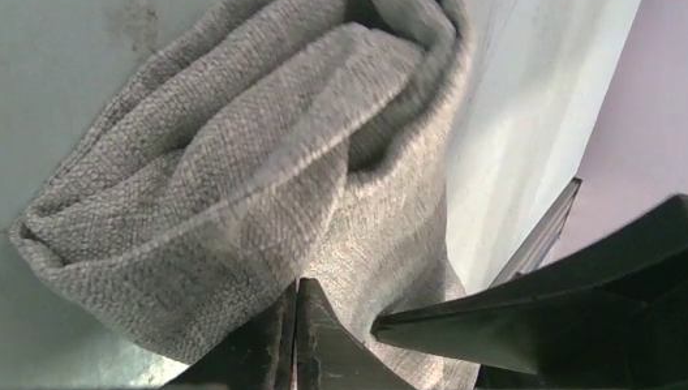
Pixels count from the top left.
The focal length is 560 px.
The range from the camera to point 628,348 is 19.9 cm.
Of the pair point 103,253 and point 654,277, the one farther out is point 654,277.
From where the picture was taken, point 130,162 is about 9.4 cm away.
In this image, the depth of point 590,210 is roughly 73.7 cm.
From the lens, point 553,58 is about 35.0 cm away.
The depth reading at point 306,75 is 11.0 cm.
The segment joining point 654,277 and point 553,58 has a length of 19.7 cm.
